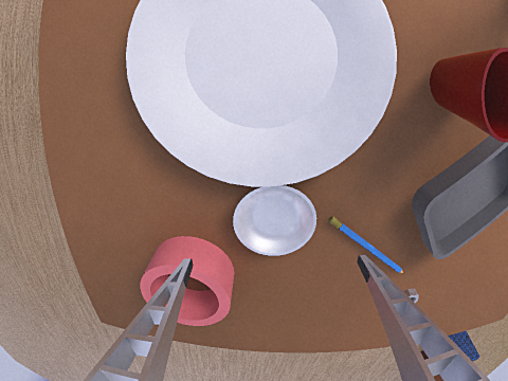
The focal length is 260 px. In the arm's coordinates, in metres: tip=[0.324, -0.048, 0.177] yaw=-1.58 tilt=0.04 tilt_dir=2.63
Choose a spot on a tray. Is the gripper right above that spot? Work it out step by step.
Tray: pixel (470, 197)
Where the gripper would land: (271, 189)
Offset right in the picture ≈ 0.249 m
Offset up in the picture ≈ -0.015 m
Picture right, in the arm's axes = (cos(yaw), sin(yaw)) = (cos(-1.58), sin(-1.58)) = (-0.009, -1.000)
Picture up, in the arm's axes = (-sin(yaw), cos(yaw)) = (1.000, -0.009)
Move = offset right × picture right + offset up × picture up = 0.249 × (-0.009, -1.000) + (-0.015) × (1.000, -0.009) = (-0.017, -0.249) m
Goal = tip + move = (0.324, -0.048) + (-0.017, -0.249) = (0.307, -0.297) m
Length of the move = √((-0.017)² + (-0.249)²) = 0.250 m
Lined up (within 0.02 m)? 0.250 ≥ 0.02, so no
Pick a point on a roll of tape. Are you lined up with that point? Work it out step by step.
Roll of tape: pixel (204, 270)
Where the gripper would land: (271, 189)
Offset right in the picture ≈ -0.063 m
Offset up in the picture ≈ -0.071 m
Picture right, in the arm's axes = (cos(yaw), sin(yaw)) = (cos(-1.58), sin(-1.58)) = (-0.009, -1.000)
Picture up, in the arm's axes = (-sin(yaw), cos(yaw)) = (1.000, -0.009)
Move = offset right × picture right + offset up × picture up = -0.063 × (-0.009, -1.000) + (-0.071) × (1.000, -0.009) = (-0.070, 0.064) m
Goal = tip + move = (0.324, -0.048) + (-0.070, 0.064) = (0.254, 0.016) m
Length of the move = √((-0.070)² + 0.064²) = 0.095 m
Lined up (within 0.02 m)? 0.095 ≥ 0.02, so no
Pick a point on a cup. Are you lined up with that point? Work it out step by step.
Cup: pixel (502, 90)
Where the gripper would land: (271, 189)
Offset right in the picture ≈ 0.208 m
Offset up in the picture ≈ 0.115 m
Picture right, in the arm's axes = (cos(yaw), sin(yaw)) = (cos(-1.58), sin(-1.58)) = (-0.009, -1.000)
Picture up, in the arm's axes = (-sin(yaw), cos(yaw)) = (1.000, -0.009)
Move = offset right × picture right + offset up × picture up = 0.208 × (-0.009, -1.000) + 0.115 × (1.000, -0.009) = (0.113, -0.209) m
Goal = tip + move = (0.324, -0.048) + (0.113, -0.209) = (0.437, -0.257) m
Length of the move = √(0.113² + (-0.209)²) = 0.238 m
Lined up (within 0.02 m)? 0.238 ≥ 0.02, so no
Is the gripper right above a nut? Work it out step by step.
Nut: pixel (412, 293)
Where the gripper would land: (271, 189)
Offset right in the picture ≈ 0.205 m
Offset up in the picture ≈ -0.163 m
Picture right, in the arm's axes = (cos(yaw), sin(yaw)) = (cos(-1.58), sin(-1.58)) = (-0.009, -1.000)
Picture up, in the arm's axes = (-sin(yaw), cos(yaw)) = (1.000, -0.009)
Move = offset right × picture right + offset up × picture up = 0.205 × (-0.009, -1.000) + (-0.163) × (1.000, -0.009) = (-0.165, -0.204) m
Goal = tip + move = (0.324, -0.048) + (-0.165, -0.204) = (0.159, -0.252) m
Length of the move = √((-0.165)² + (-0.204)²) = 0.262 m
Lined up (within 0.02 m)? 0.262 ≥ 0.02, so no
